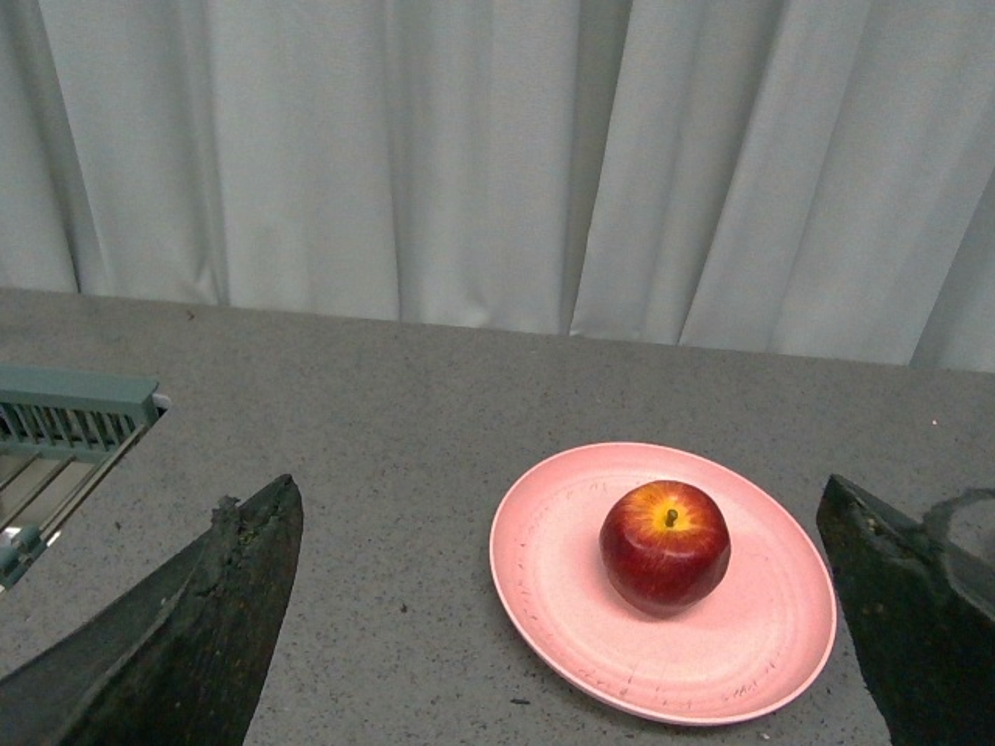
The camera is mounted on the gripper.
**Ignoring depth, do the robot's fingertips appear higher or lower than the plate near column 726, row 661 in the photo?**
higher

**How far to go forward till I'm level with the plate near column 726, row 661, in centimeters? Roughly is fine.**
16 cm

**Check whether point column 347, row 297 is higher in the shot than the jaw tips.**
yes

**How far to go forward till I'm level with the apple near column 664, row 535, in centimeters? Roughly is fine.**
20 cm

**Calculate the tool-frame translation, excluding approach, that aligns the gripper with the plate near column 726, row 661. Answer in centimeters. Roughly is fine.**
13 cm to the right; 27 cm down

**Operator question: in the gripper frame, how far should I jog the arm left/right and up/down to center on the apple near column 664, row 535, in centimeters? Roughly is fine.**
9 cm to the right; 20 cm down

